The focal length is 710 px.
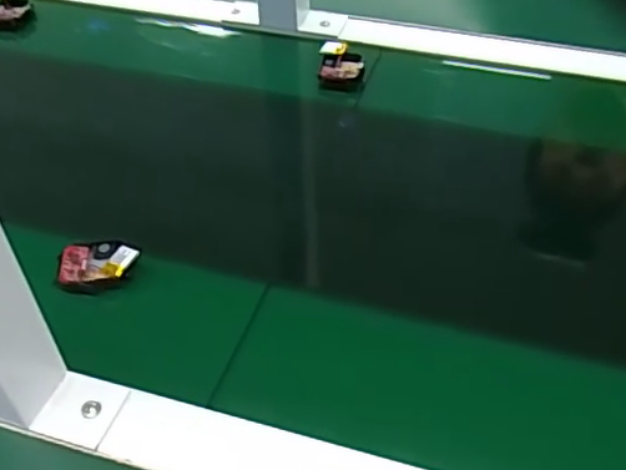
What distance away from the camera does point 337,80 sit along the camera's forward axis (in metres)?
0.611

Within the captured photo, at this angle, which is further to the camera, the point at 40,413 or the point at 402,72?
the point at 402,72

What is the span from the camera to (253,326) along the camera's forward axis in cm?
43.0

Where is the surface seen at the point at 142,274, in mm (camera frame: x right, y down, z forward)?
(-111, 26, 464)

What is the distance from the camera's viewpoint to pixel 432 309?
97.6 cm

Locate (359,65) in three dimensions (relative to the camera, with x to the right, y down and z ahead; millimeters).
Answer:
(41, -147, 612)

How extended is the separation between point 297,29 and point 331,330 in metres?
0.351

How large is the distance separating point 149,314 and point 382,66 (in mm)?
321

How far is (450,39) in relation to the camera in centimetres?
68.5

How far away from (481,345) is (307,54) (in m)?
0.376

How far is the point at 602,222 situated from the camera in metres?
1.050

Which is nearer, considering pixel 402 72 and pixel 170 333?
pixel 170 333

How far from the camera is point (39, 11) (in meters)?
0.712

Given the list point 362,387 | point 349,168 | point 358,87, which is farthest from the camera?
point 349,168

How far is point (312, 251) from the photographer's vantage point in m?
0.915

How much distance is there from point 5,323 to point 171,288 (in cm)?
13.1

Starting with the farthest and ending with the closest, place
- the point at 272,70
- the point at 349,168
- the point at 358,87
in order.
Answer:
the point at 349,168 → the point at 272,70 → the point at 358,87

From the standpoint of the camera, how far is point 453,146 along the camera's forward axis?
3.062ft

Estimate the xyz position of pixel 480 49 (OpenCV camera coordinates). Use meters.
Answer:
(0.160, -0.177, 0.671)

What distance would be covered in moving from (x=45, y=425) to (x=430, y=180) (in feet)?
2.190

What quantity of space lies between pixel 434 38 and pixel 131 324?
1.361 feet

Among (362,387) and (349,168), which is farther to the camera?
(349,168)

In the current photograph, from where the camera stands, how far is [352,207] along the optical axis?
0.960 m
